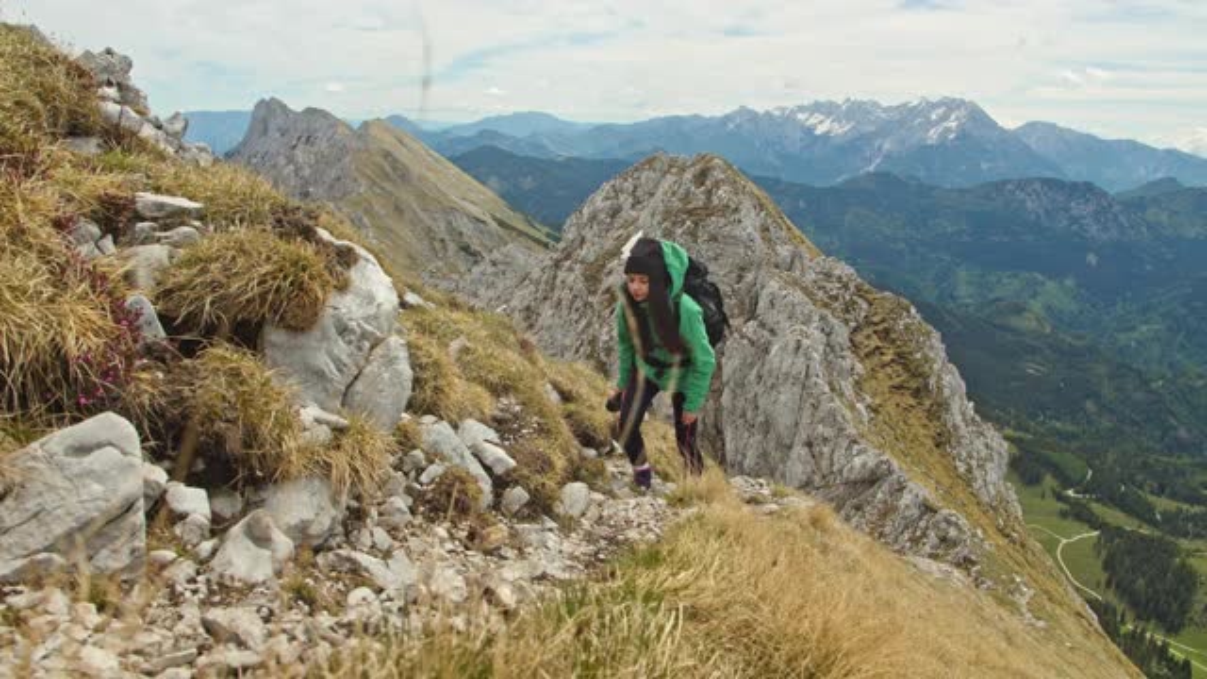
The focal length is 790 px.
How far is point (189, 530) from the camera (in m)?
6.71
